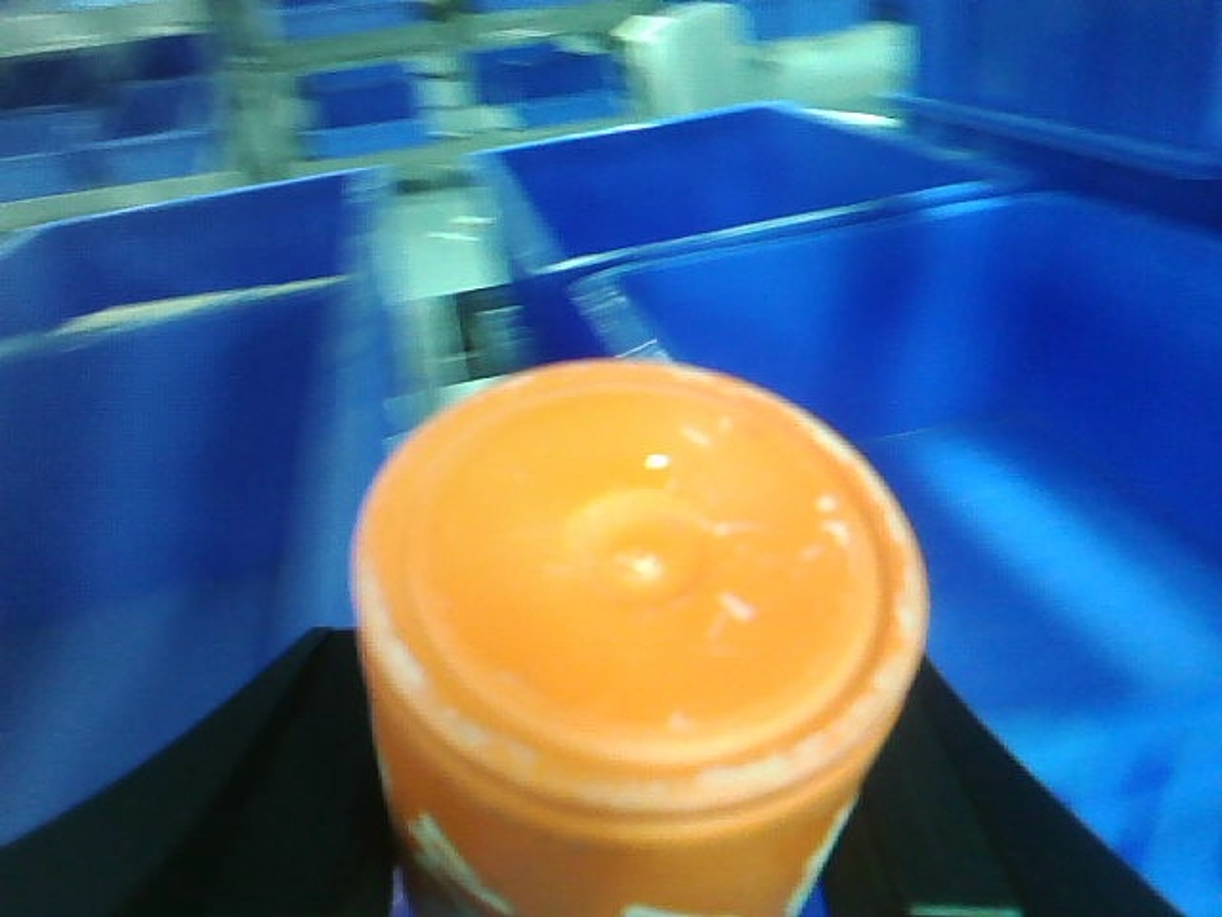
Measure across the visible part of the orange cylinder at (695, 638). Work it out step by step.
Real size ≈ 5.0 cm
Endpoints: (359, 638), (925, 638)
Size in pixels = 925 - 359 = 566 px
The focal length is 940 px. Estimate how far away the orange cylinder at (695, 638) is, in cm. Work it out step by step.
Distance from the camera = focal length × real size / size in pixels = 940 × 5.0 / 566 = 8.3 cm
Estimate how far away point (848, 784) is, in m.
0.08
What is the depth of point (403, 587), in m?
0.09
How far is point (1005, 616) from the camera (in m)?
0.50
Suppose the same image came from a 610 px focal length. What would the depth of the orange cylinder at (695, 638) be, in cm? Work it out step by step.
Distance from the camera = focal length × real size / size in pixels = 610 × 5.0 / 566 = 5.4 cm
